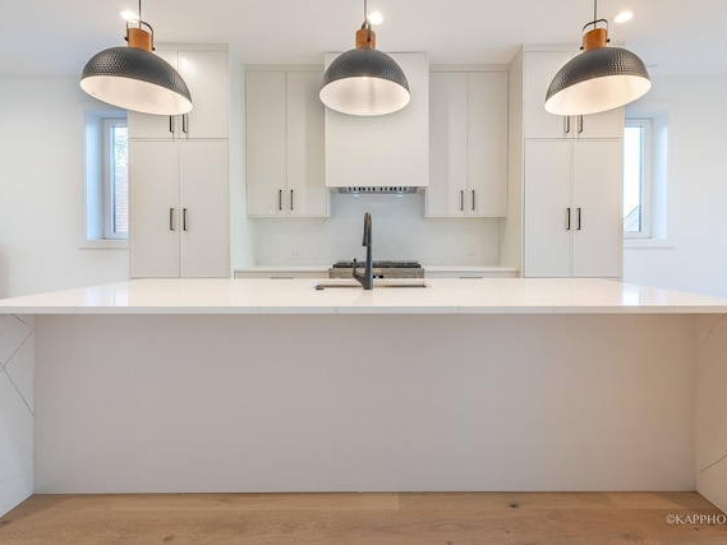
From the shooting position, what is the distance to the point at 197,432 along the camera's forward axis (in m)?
1.72

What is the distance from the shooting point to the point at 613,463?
172 cm

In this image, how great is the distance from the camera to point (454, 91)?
3661 mm

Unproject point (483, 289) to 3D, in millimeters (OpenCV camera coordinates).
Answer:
(489, 68, 1829)

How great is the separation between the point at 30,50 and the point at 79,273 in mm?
1843

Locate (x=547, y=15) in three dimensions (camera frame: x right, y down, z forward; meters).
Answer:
(1.20, -1.68, 2.94)

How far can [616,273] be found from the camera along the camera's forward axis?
335cm

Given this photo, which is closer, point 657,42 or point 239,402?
point 239,402

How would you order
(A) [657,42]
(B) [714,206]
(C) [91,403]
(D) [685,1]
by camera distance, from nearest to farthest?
(C) [91,403] → (D) [685,1] → (A) [657,42] → (B) [714,206]

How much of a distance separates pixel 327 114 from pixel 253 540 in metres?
2.92

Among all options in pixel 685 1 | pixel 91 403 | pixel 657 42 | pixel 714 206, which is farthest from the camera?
pixel 714 206

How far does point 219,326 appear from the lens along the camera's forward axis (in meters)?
1.70

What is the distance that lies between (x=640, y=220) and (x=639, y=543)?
3467 millimetres

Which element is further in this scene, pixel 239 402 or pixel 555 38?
pixel 555 38

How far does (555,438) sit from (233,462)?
124 cm

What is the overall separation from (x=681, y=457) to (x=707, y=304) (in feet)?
2.36

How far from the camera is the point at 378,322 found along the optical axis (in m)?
1.70

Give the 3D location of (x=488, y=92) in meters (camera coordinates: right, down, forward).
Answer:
(1.02, -1.47, 3.65)

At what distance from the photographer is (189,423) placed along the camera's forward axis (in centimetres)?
172

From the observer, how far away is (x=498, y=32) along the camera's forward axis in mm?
3153

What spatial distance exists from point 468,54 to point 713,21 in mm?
1593

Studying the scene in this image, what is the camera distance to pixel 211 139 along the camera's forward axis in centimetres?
334

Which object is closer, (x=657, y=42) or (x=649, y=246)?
(x=657, y=42)
